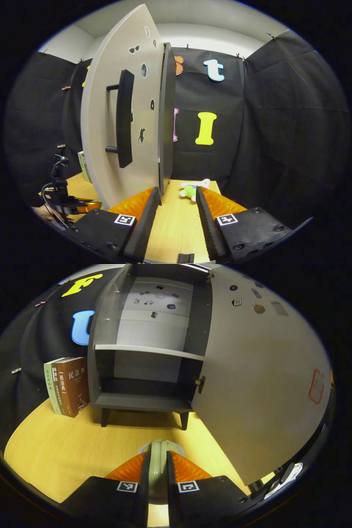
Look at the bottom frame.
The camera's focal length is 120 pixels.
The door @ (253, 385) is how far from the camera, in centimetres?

20.0

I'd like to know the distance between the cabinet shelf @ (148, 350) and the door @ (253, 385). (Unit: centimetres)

28.5

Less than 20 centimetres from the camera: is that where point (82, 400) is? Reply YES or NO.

NO.

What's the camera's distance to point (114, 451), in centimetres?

31.1

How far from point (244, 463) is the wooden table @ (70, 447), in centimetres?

51.5

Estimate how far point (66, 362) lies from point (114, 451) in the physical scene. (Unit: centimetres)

42.1

